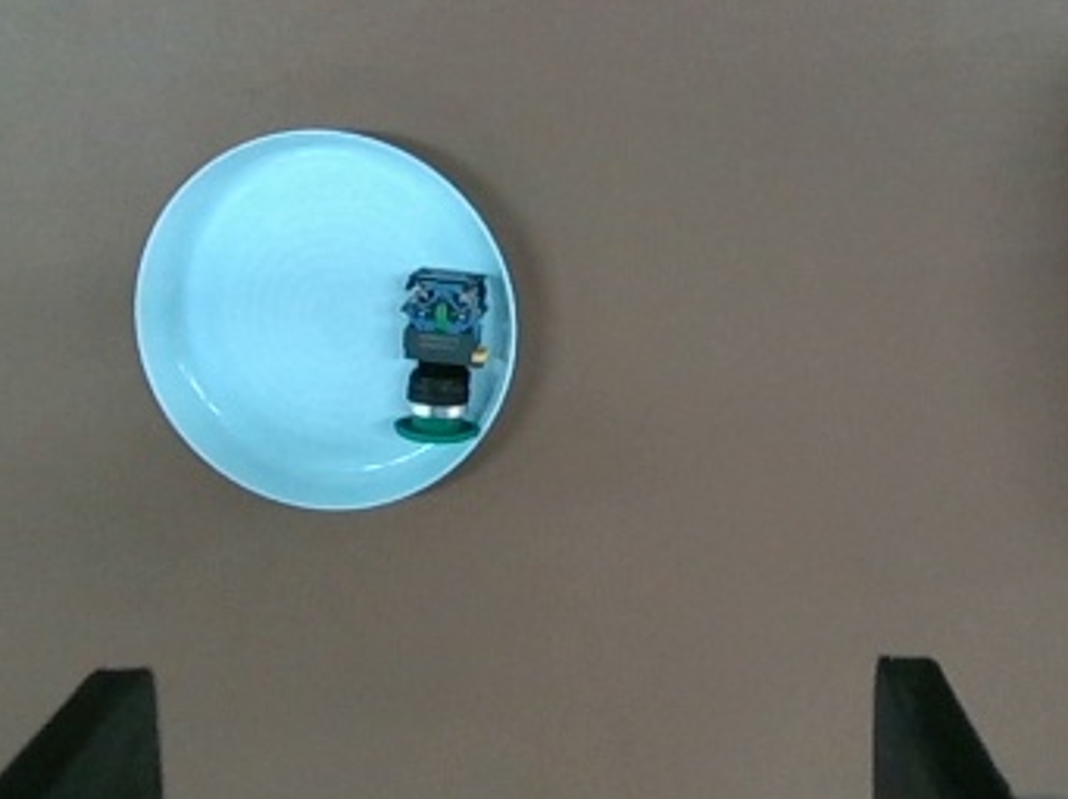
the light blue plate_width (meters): 0.18
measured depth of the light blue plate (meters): 0.58
